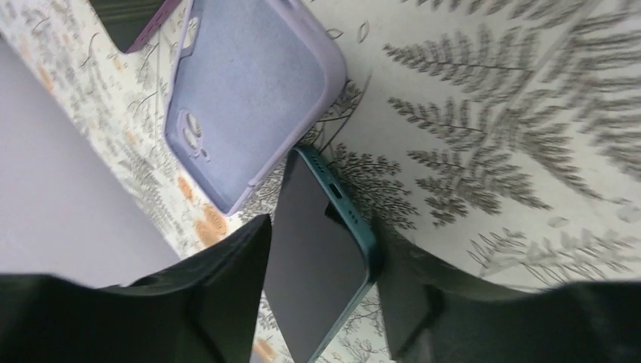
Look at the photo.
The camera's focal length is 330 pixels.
Which is nearer in depth, point (x=52, y=161) or point (x=260, y=53)? point (x=260, y=53)
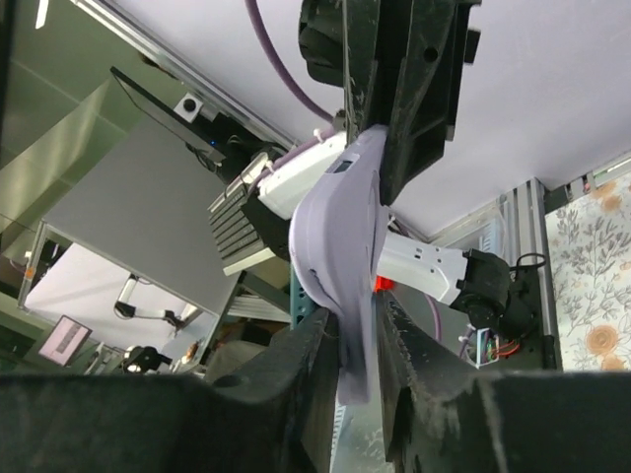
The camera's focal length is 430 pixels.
Which is nearer in depth, point (x=88, y=127) or point (x=545, y=167)? point (x=545, y=167)
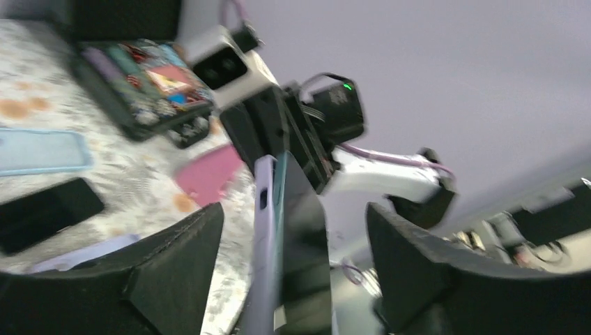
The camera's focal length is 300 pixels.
Which is nearer in depth, point (x=447, y=190) or point (x=339, y=220)? point (x=447, y=190)
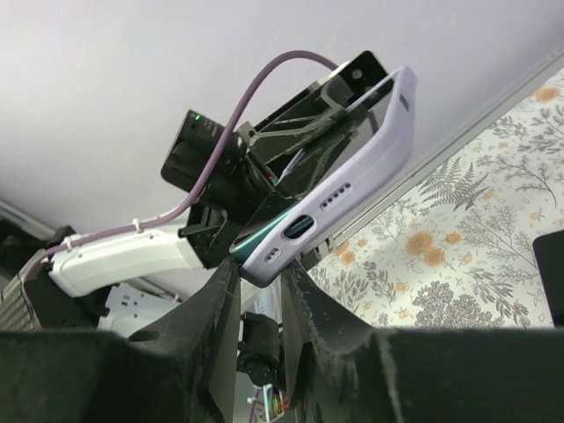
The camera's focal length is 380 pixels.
Which is nearer in depth, point (x=353, y=88) or point (x=76, y=109)? point (x=353, y=88)
